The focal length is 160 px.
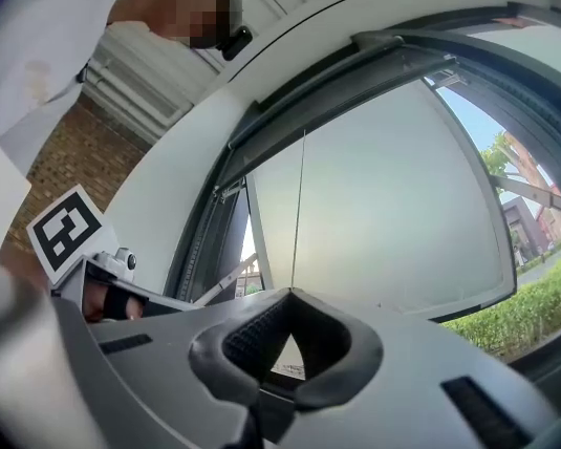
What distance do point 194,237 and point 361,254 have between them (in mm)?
516

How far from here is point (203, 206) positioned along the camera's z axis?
0.553 metres

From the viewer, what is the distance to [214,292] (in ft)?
1.560

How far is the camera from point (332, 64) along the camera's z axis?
2.417 ft

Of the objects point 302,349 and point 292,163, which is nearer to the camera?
point 302,349

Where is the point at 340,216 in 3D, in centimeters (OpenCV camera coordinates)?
(19.0, -2.4, 48.4)

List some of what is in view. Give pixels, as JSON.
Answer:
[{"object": "cord", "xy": [298, 213]}]

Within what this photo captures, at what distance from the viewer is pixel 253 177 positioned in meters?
0.738

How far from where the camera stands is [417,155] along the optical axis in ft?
1.115

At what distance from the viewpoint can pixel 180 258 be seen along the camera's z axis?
456 mm

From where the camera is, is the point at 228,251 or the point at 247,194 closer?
the point at 228,251

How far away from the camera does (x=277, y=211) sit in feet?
2.097

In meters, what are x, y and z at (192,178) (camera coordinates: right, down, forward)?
(-0.358, -0.178, 0.586)

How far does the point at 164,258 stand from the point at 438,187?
82.8cm

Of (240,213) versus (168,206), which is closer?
(168,206)

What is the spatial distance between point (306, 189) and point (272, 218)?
0.189 meters

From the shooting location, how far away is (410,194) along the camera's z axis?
1.170ft

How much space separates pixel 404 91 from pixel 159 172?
2.998ft
